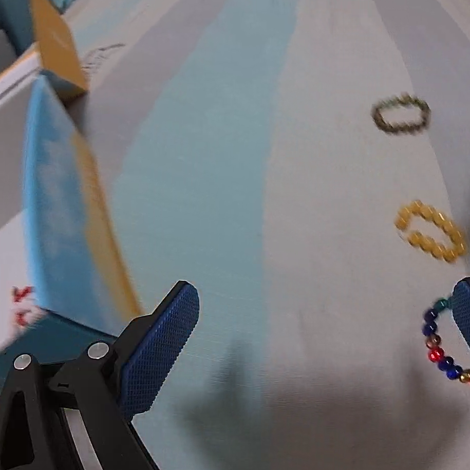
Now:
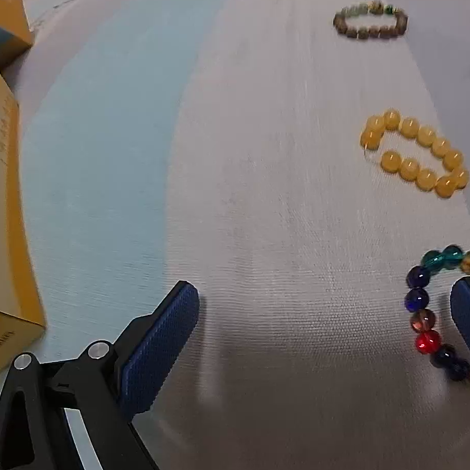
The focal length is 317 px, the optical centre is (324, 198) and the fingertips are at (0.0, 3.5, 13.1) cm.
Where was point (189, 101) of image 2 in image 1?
[268, 185]
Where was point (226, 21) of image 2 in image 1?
[283, 105]
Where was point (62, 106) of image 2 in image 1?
[147, 171]
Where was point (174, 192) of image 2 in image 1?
[269, 259]
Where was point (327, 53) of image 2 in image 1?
[369, 146]
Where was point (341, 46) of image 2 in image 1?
[379, 139]
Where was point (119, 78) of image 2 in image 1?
[199, 152]
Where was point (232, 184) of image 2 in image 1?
[312, 252]
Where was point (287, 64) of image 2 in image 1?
[340, 156]
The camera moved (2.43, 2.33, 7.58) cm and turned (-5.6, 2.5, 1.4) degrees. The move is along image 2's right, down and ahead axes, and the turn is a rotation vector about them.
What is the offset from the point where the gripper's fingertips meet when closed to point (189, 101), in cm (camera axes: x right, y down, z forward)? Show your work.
Match in image 1: (268, 185)
Lens distortion: too large to triangulate
Depth by eye ≈ 17.0 cm
Right of the camera ≈ -8.1 cm
Down from the camera ≈ -5.8 cm
Offset = (right, down, depth) - fingertips = (-8.1, -5.8, 17.0) - (0.0, 3.5, 13.1) = (-8.1, -9.3, 3.9) cm
Between the fingers? no
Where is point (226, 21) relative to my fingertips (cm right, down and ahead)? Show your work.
Match in image 1: (283, 105)
Lens distortion: too large to triangulate
Depth by eye ≈ 22.0 cm
Right of the camera ≈ -8.0 cm
Down from the camera ≈ -14.4 cm
Offset = (right, down, depth) - fingertips = (-8.0, -14.4, 22.0) - (0.0, 3.5, 13.1) = (-8.0, -17.9, 8.9) cm
Between the fingers? no
